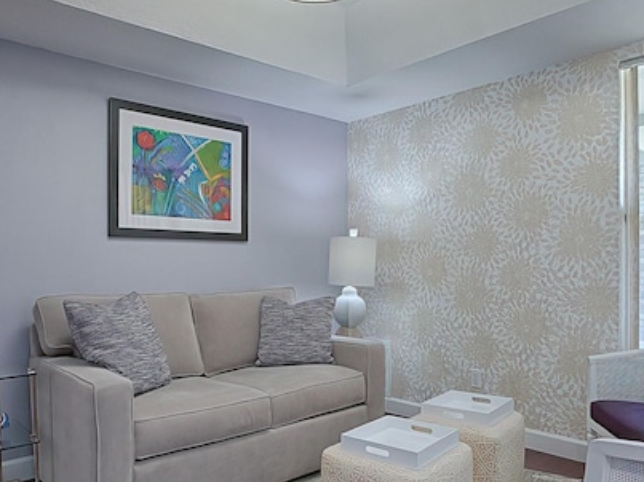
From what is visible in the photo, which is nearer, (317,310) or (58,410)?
(58,410)

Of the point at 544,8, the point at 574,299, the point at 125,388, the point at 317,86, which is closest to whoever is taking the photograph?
the point at 125,388

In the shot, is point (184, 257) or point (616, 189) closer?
point (616, 189)

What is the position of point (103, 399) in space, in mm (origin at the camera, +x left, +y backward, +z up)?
(843, -2153, -617)

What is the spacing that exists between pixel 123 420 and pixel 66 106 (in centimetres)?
189

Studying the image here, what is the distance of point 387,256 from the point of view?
436 cm

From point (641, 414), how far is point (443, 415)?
84 cm

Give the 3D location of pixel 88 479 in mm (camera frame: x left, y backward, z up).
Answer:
(932, -2213, -958)

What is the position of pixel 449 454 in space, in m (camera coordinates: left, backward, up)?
(-0.48, -2.04, -0.81)

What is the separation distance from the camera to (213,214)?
12.6 ft

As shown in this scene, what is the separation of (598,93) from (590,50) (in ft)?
0.79

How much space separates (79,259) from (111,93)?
995mm

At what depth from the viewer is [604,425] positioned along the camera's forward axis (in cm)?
240

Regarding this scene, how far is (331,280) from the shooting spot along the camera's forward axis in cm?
419

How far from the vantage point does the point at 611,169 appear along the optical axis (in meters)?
3.09

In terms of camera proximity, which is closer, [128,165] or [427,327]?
[128,165]

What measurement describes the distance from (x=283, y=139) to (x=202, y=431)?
2.47m

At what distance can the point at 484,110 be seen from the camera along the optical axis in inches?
146

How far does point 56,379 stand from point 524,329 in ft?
8.62

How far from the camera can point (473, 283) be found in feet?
12.2

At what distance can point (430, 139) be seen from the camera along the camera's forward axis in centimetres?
407

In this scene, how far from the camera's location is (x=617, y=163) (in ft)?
10.1

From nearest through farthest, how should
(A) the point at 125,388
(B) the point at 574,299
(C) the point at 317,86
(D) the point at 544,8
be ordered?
(A) the point at 125,388 → (D) the point at 544,8 → (B) the point at 574,299 → (C) the point at 317,86
